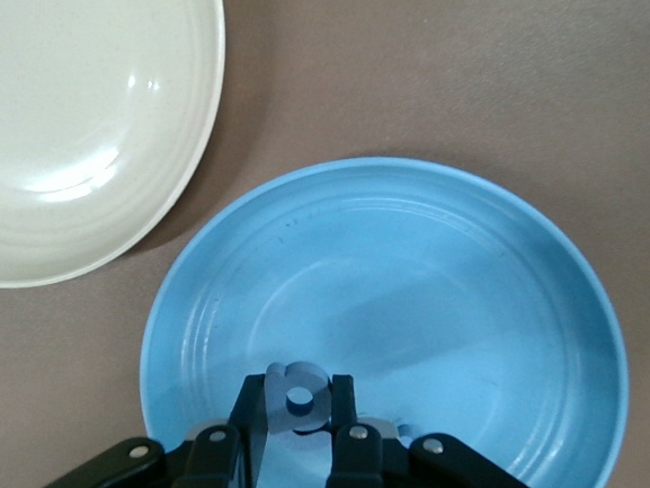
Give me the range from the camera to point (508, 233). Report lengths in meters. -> It's 0.175 m away.
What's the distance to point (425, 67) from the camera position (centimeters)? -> Around 18.2 cm.
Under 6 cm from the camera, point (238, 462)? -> No
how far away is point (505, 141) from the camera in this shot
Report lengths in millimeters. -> 184 mm.
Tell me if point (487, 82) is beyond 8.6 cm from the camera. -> Yes
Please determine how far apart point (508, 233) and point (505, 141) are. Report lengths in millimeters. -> Somewhere around 41 mm.
